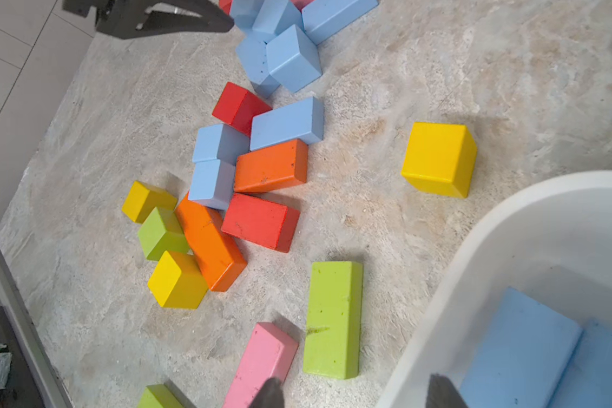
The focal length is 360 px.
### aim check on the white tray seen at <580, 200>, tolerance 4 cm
No.

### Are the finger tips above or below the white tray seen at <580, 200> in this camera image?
Below.

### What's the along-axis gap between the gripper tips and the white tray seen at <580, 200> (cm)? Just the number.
5.3

